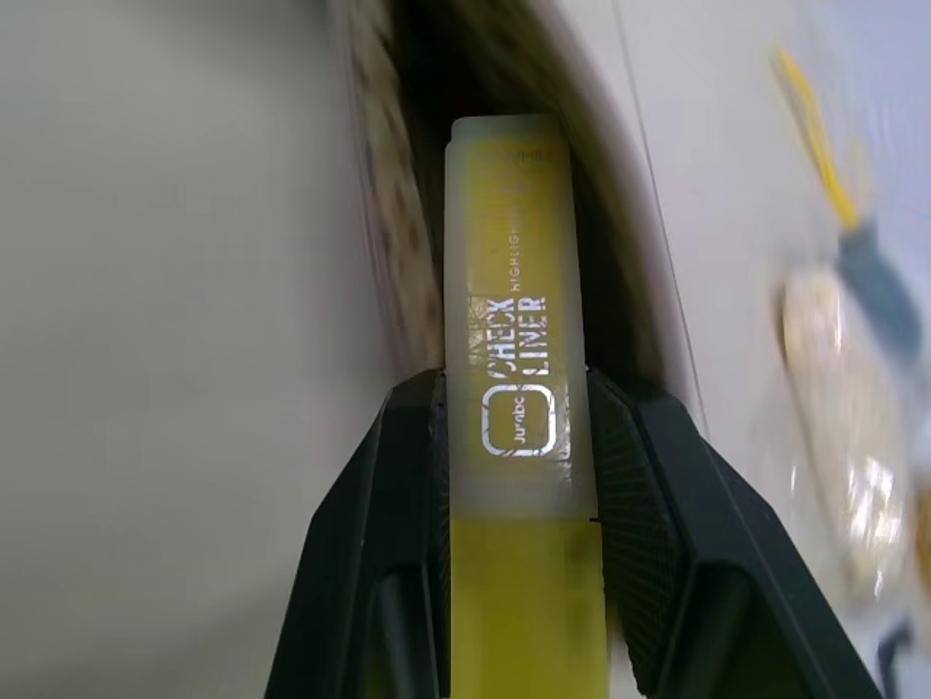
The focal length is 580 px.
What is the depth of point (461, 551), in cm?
8.5
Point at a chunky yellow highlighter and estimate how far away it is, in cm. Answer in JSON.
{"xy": [528, 600], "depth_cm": 8.4}
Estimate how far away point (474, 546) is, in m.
0.086
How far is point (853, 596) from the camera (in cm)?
31.4
